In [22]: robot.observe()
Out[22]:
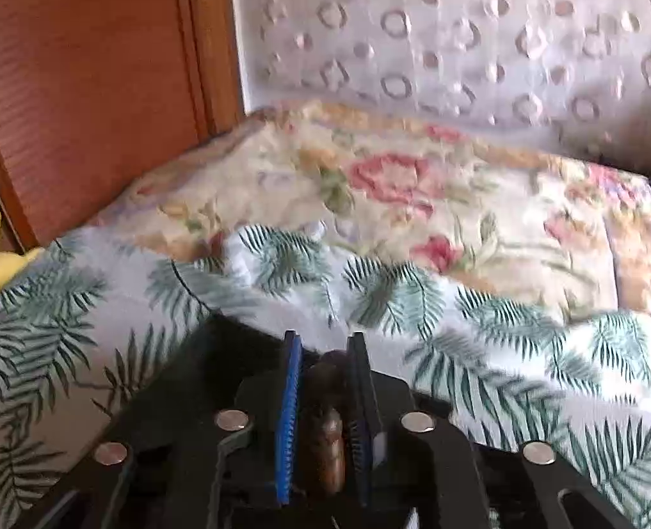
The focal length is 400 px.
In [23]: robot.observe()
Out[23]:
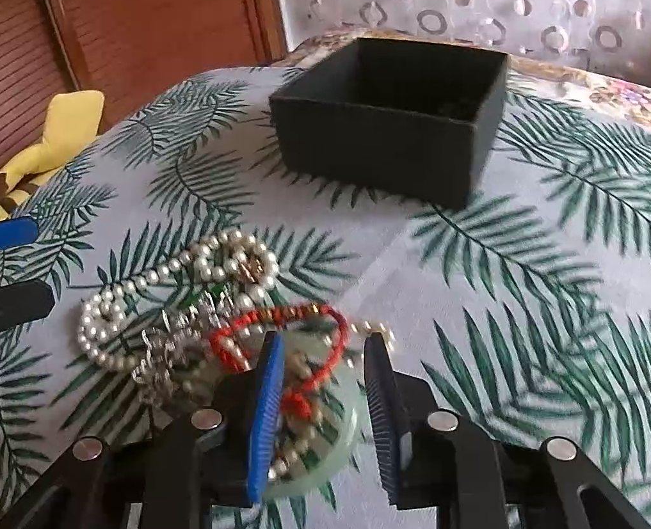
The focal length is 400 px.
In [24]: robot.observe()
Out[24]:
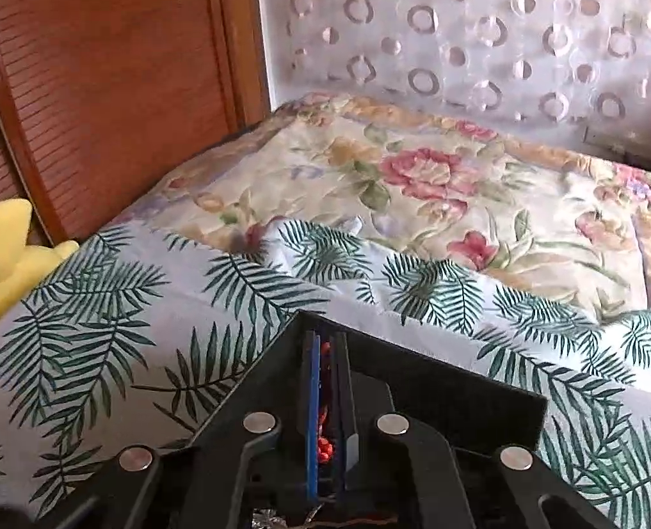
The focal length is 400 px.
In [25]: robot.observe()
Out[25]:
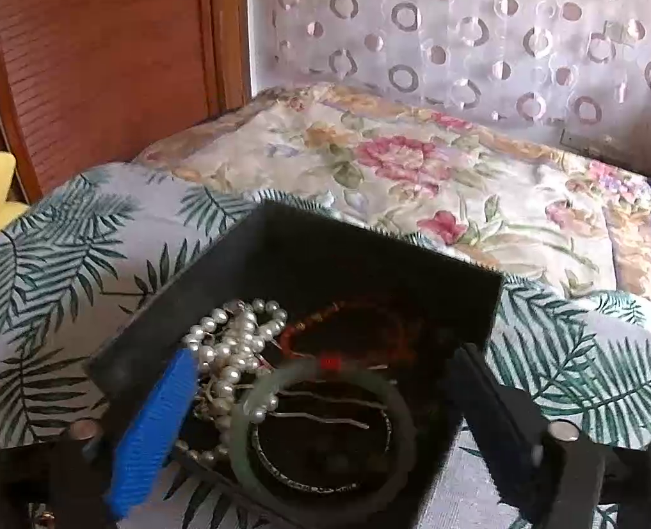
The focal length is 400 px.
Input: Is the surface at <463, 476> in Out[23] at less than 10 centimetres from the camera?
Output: yes
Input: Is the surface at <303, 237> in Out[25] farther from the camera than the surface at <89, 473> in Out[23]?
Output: yes
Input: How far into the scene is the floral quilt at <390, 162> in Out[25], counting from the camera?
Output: ~96.0 centimetres
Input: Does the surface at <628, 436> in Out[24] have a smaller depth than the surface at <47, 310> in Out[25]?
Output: yes
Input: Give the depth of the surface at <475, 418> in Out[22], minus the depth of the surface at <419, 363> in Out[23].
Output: 4.0 centimetres
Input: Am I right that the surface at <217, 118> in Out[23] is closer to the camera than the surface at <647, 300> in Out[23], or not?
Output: no
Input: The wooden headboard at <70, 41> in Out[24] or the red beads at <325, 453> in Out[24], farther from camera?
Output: the wooden headboard
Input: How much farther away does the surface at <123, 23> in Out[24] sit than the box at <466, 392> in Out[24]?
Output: ~58.3 centimetres
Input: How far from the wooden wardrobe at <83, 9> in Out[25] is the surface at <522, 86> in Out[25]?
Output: ~179.1 centimetres
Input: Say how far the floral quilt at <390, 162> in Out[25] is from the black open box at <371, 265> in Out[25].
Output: ~82.5 centimetres
